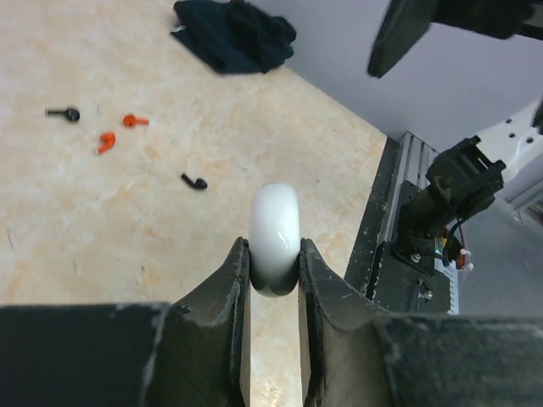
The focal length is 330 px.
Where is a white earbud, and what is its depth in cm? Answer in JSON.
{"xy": [274, 224], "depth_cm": 12.2}
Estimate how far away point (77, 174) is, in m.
0.333
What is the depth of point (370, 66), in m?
0.123
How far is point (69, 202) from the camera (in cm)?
31.0
